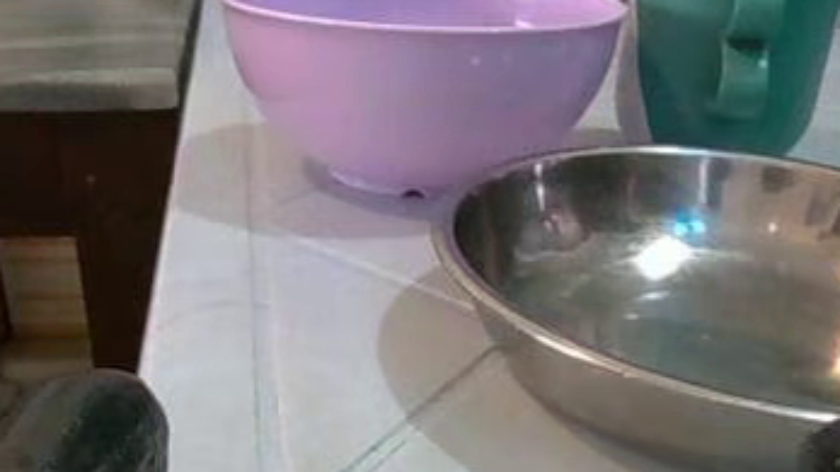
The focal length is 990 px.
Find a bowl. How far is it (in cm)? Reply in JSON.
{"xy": [415, 81], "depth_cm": 29.6}
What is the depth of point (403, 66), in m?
0.29
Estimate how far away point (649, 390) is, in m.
0.19
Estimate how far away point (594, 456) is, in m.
0.22
